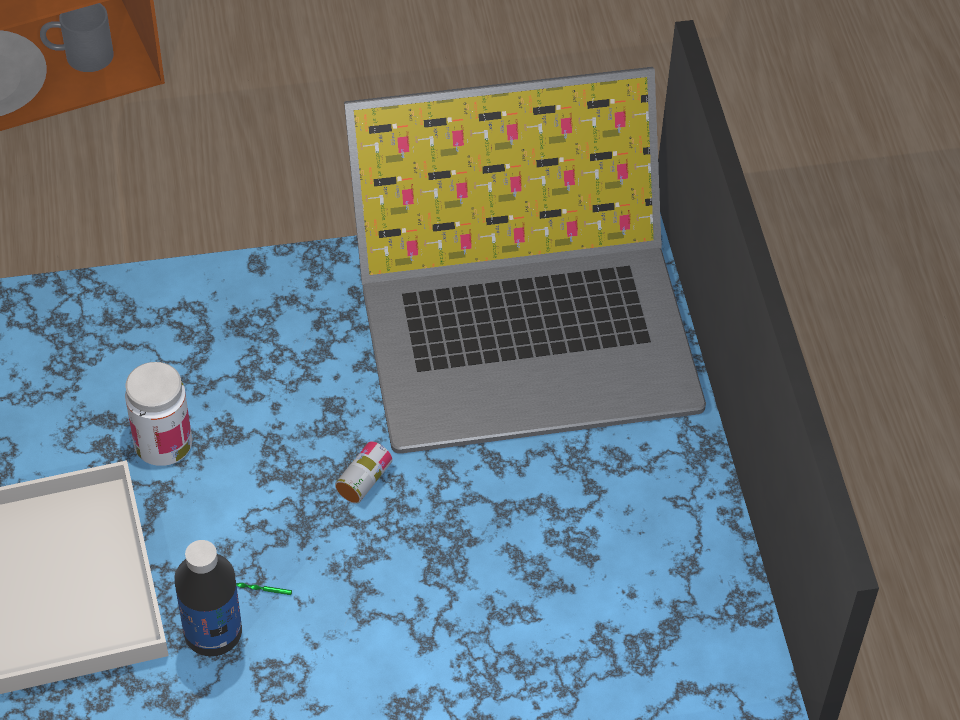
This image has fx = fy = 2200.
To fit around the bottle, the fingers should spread 0.2 ft.
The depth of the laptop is 8.2 ft.
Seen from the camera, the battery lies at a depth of 7.6 ft.
